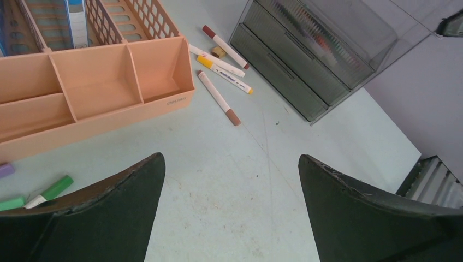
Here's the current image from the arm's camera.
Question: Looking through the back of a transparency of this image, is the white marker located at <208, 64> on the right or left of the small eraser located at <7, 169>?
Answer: left

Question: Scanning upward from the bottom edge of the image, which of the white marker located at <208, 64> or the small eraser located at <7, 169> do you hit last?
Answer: the white marker

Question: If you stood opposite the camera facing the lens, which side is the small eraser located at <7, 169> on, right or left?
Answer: right

